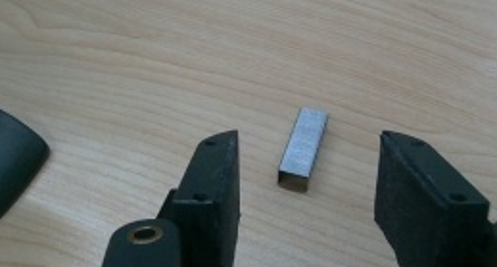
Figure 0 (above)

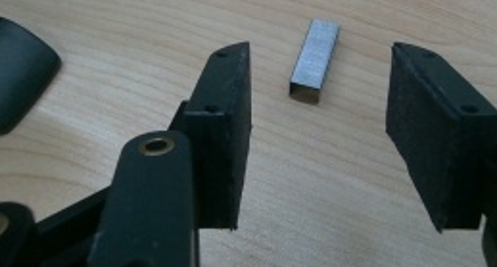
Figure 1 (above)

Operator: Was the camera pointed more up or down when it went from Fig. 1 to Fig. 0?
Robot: up
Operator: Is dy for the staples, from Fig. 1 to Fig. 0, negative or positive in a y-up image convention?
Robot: negative
